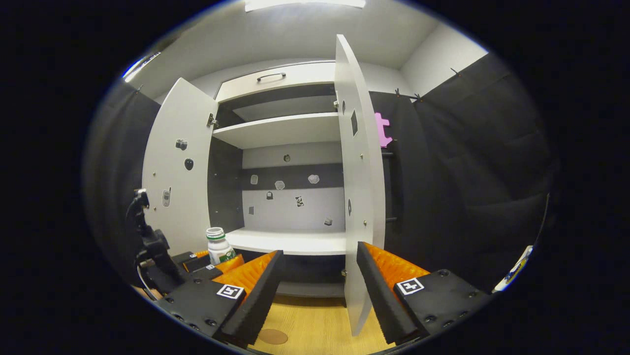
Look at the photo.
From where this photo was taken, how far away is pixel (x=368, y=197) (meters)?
Around 0.178 meters
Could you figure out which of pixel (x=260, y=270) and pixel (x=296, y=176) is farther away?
Pixel (x=296, y=176)
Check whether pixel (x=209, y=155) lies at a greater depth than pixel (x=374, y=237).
Yes
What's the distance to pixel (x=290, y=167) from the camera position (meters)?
Around 0.789 meters
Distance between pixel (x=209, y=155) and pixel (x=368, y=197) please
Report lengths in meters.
Around 0.568 meters
